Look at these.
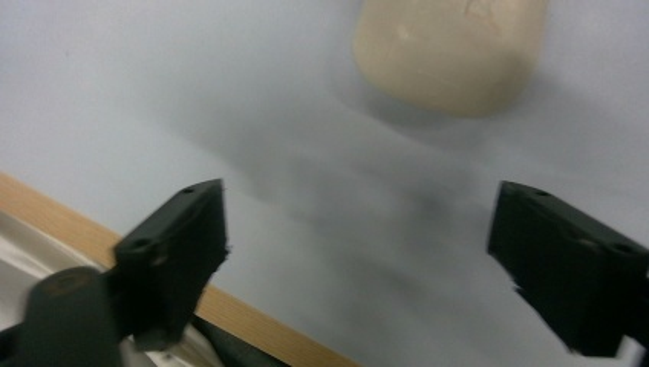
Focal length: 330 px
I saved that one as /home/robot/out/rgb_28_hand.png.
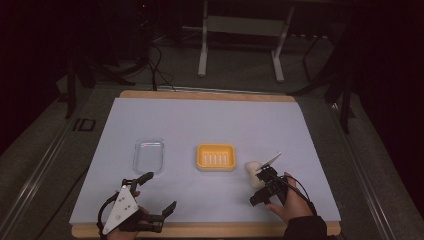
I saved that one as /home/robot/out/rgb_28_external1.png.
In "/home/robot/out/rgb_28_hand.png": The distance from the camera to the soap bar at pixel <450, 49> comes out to 0.084 m.
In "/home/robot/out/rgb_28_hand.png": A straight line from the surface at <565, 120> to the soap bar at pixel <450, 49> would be 0.060 m long.
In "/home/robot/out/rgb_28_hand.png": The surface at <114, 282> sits 0.061 m from the camera.
